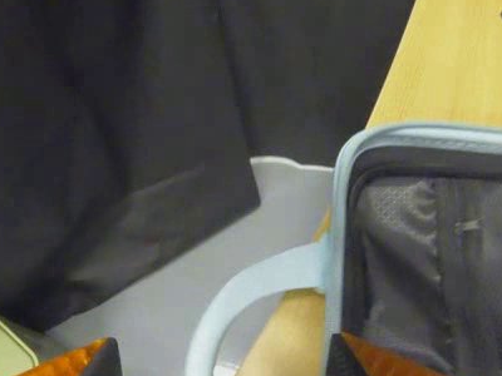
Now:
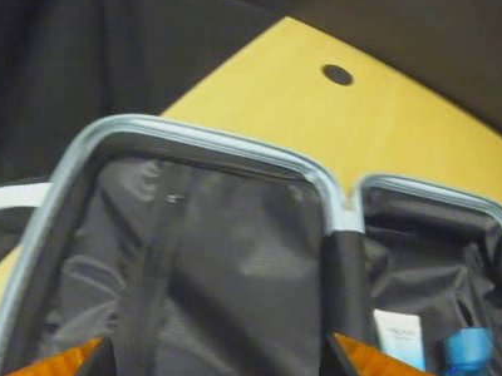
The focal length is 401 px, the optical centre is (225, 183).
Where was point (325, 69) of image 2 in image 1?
out of view
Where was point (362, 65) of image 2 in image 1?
out of view
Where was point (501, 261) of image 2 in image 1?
out of view
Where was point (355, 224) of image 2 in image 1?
out of view
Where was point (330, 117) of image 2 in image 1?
out of view
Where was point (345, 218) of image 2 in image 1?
out of view
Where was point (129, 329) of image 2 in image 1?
out of view
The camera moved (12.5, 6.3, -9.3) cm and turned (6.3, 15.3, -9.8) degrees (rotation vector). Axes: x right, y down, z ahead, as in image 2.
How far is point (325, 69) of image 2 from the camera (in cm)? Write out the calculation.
In image 1: out of view, so can't triangulate
Estimated depth ≈ 61.3 cm
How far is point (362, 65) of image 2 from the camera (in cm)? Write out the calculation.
In image 1: out of view, so can't triangulate
Estimated depth ≈ 65.5 cm
